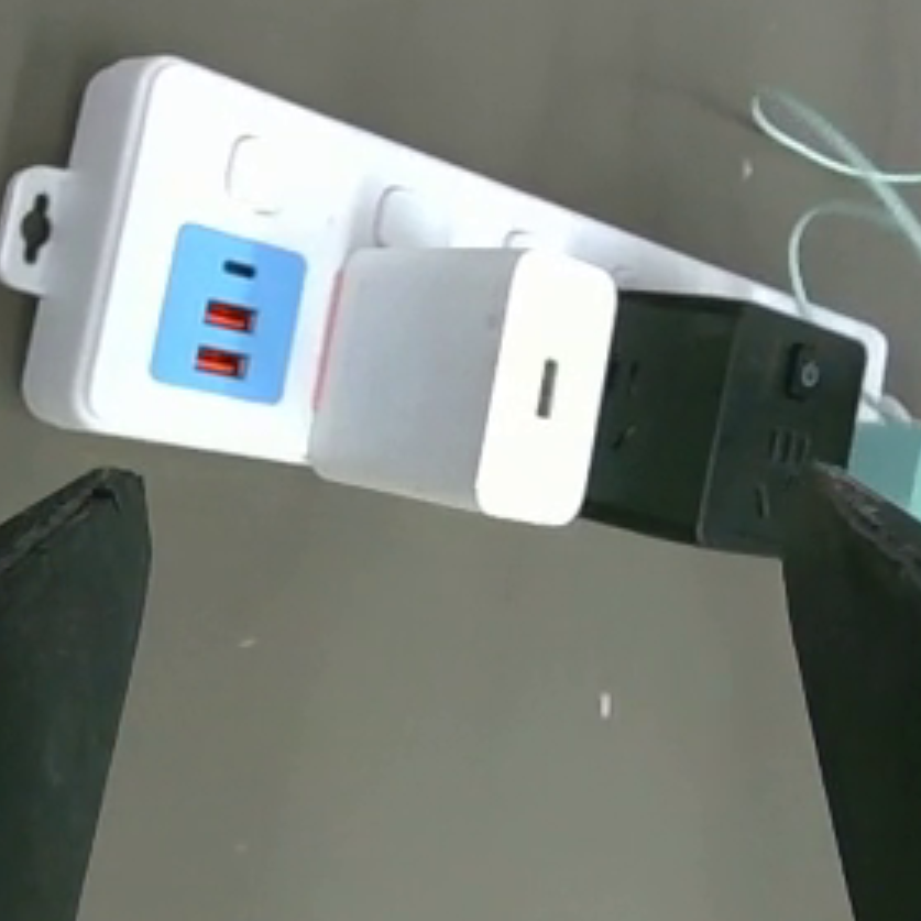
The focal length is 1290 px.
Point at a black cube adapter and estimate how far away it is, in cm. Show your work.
Location: (724, 394)
Endpoints: (705, 547), (747, 306)
Size in the image = sqrt((747 - 705)**2 + (547 - 306)**2) = 245 px
Real size ~ 5.6 cm
Depth = focal length * real size / size in the image = 1290 * 5.6 / 245 = 29.5 cm
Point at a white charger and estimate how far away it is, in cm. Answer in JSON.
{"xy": [460, 381], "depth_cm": 25.9}
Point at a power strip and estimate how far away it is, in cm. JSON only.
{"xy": [189, 239], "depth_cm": 26.7}
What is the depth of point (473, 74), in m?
0.359
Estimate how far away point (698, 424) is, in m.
0.300
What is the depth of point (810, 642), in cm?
13.7
